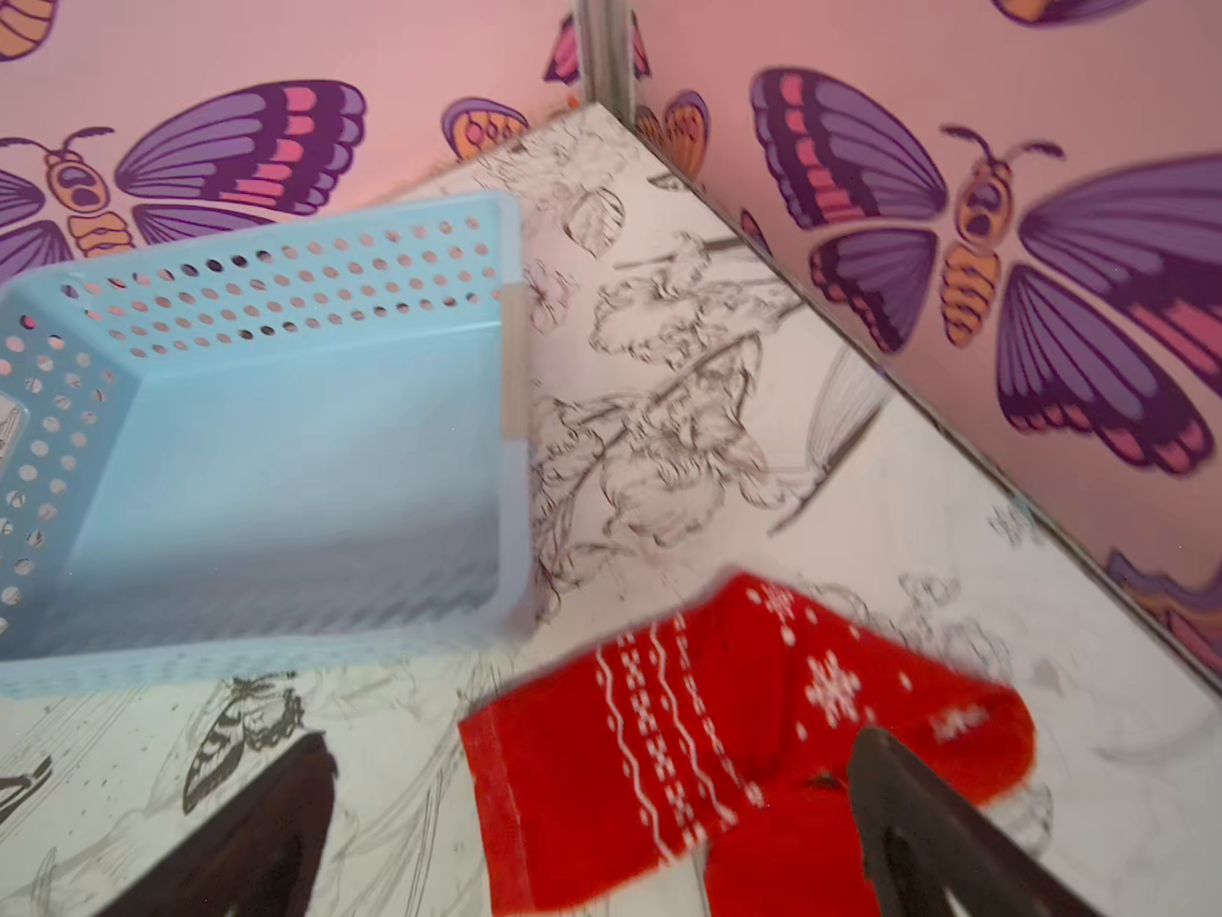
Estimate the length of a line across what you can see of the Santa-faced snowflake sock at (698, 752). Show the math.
True size ≈ 22.1 cm
Edges: (462, 732), (1017, 780)
Size in pixels = √((1017 − 462)² + (780 − 732)²) = 557 px
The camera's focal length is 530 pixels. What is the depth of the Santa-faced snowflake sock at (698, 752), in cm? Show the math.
Depth = focal length × true size / size in pixels = 530 × 22.1 / 557 = 21.0 cm
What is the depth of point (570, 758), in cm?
22.1
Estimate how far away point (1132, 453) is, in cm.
23.2
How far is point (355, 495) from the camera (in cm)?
30.2
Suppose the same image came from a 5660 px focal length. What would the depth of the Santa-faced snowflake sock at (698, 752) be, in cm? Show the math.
Depth = focal length × true size / size in pixels = 5660 × 22.1 / 557 = 224.6 cm
